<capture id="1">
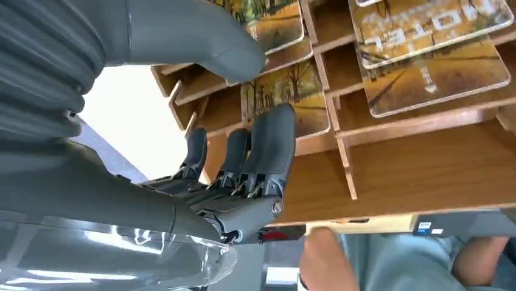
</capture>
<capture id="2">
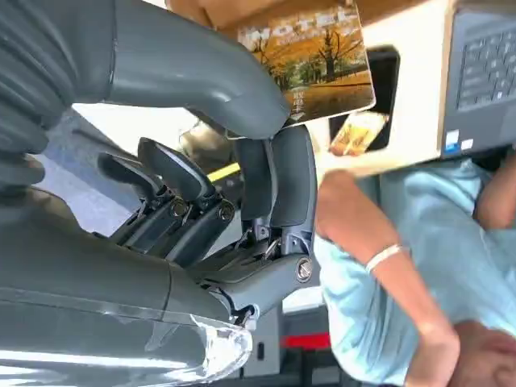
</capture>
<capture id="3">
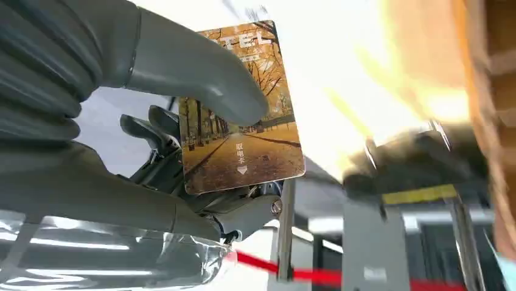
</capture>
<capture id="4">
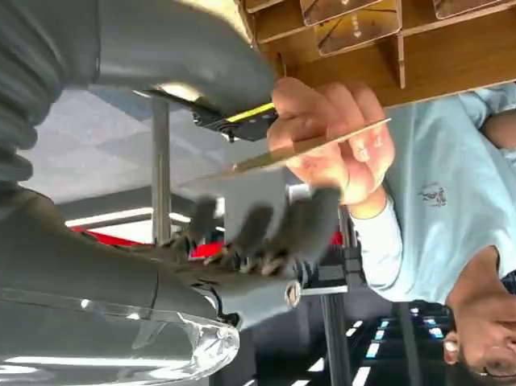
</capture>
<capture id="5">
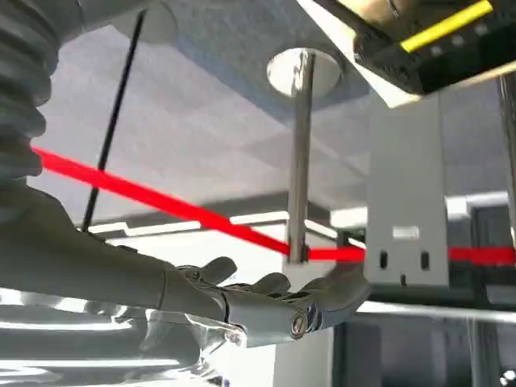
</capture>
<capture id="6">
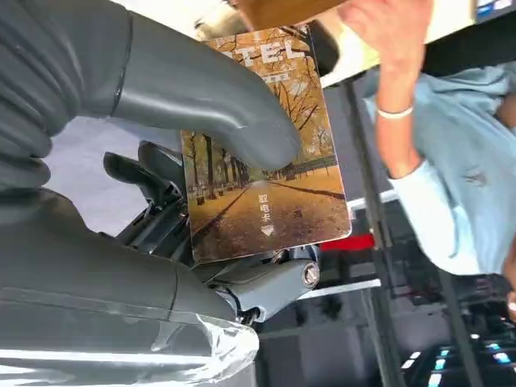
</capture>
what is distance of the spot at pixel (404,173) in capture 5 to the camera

97.5 cm.

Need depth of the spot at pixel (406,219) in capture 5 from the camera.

91.4 cm.

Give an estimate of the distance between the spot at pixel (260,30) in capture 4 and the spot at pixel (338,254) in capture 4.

96.9 cm.

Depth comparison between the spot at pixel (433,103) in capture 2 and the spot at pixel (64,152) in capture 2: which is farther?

The spot at pixel (64,152) in capture 2.

